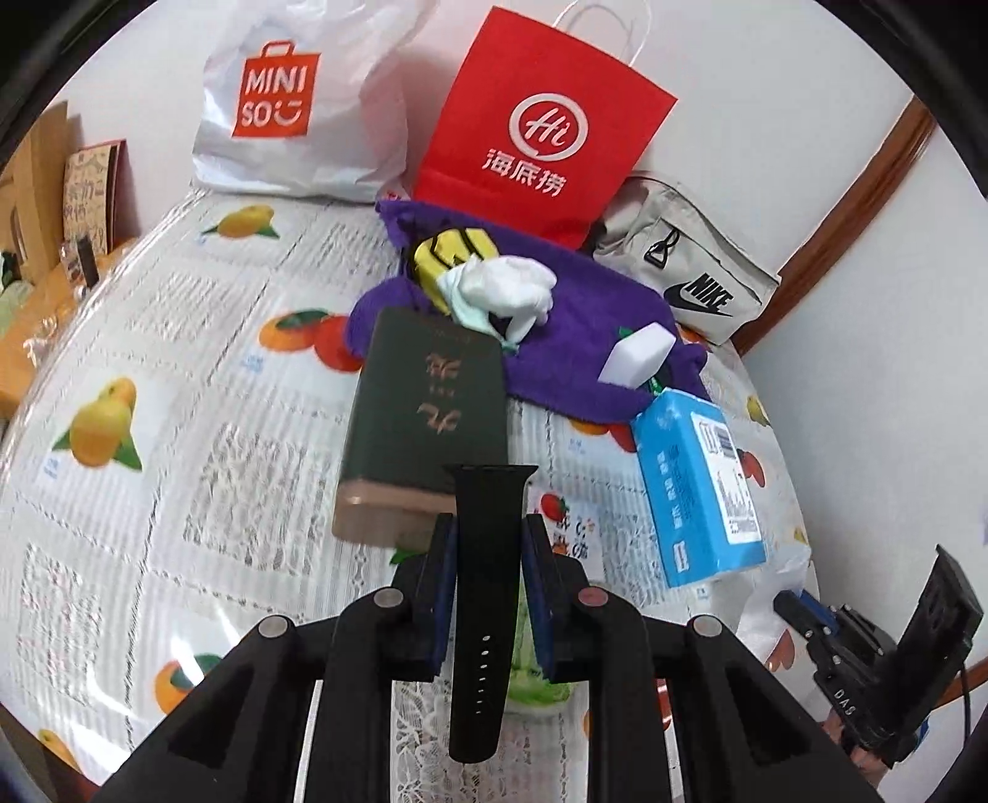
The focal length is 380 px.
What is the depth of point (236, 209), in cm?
28.0
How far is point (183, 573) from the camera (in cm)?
13.7
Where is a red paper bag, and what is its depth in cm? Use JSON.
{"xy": [544, 124], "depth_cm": 31.0}
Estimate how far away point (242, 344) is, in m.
0.218
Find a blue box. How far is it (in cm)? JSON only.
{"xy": [698, 488], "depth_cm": 24.8}
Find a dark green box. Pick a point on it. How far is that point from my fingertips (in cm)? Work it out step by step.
Where the fingertips would meet: pixel (487, 528), depth ~ 13.1 cm
Dark green box: pixel (427, 408), depth ~ 17.8 cm
Ahead = object depth - fingertip depth = 17.8 - 13.1 = 4.7 cm
Right of the fingertips ~ -2.9 cm
Down from the fingertips ~ -4.5 cm
Straight-line distance = sqrt(ahead**2 + right**2 + down**2) = sqrt(4.7**2 + (-2.9)**2 + (-4.5)**2) = 7.1 cm
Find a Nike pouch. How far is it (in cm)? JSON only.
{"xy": [692, 278], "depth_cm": 45.2}
